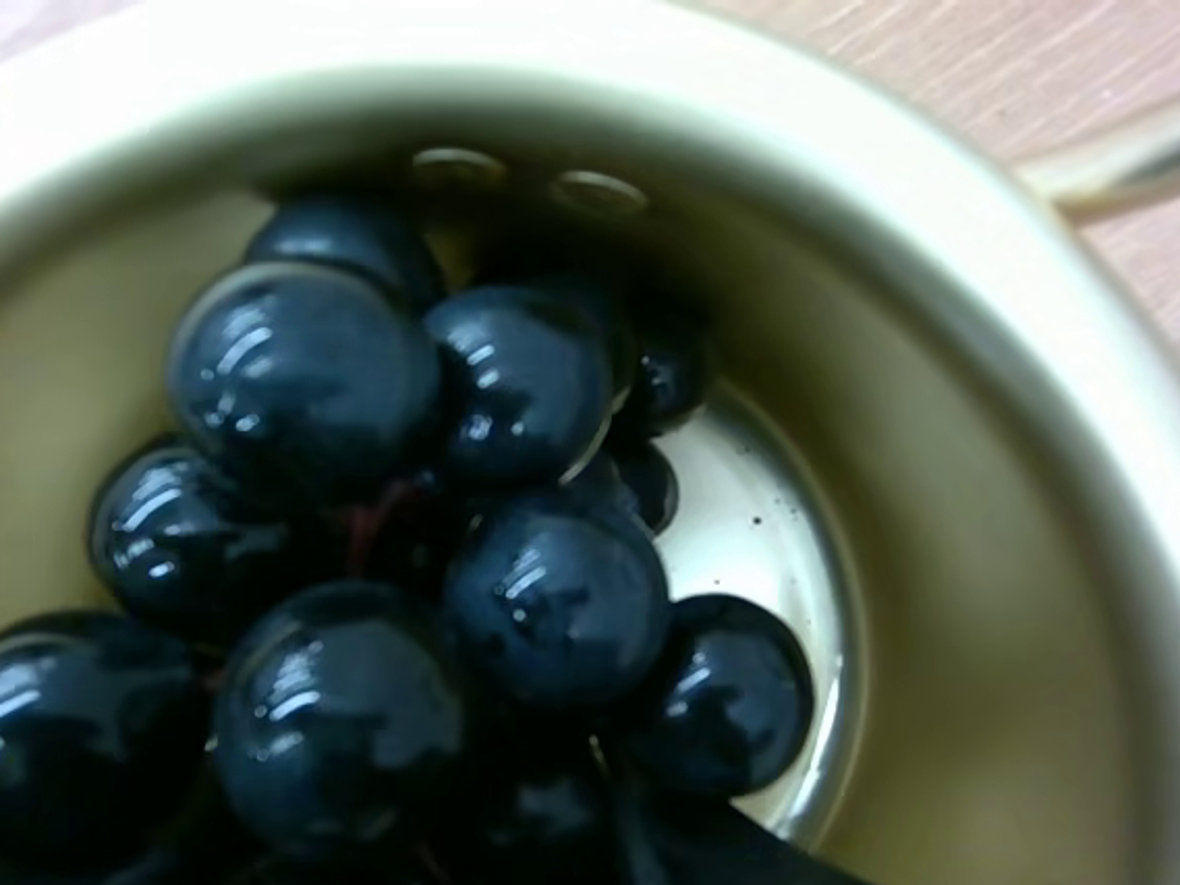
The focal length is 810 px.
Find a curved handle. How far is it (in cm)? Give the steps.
Location: (1152, 156)
Opposite edges: (1112, 128), (1142, 205)
Size in the image = sqrt((1142 - 1112)^2 + (205 - 128)^2) = 83 px
True size: about 1.3 cm
Depth = focal length * true size / size in the image = 810 * 1.3 / 83 = 12.7 cm
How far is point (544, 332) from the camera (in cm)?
8.1
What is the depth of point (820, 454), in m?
0.123
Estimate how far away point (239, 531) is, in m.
0.083
